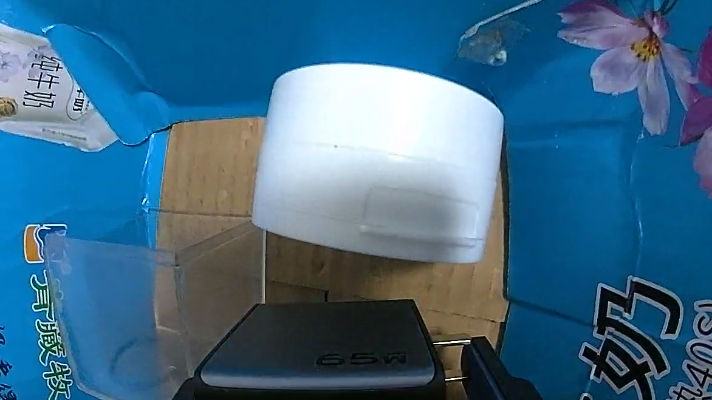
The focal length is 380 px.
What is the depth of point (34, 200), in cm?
10.8
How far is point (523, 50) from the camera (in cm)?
9.2
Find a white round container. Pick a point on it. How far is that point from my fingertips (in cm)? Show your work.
Where the fingertips would meet: pixel (357, 347), depth: about 12.9 cm
White round container: pixel (376, 172), depth: about 7.1 cm
Ahead = object depth - fingertip depth = 7.1 - 12.9 = -5.8 cm
Right of the fingertips: about 0.3 cm
Down from the fingertips: about -5.0 cm
Straight-line distance = sqrt(ahead^2 + right^2 + down^2) = sqrt((-5.8)^2 + 0.3^2 + (-5.0)^2) = 7.7 cm
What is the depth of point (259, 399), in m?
0.067
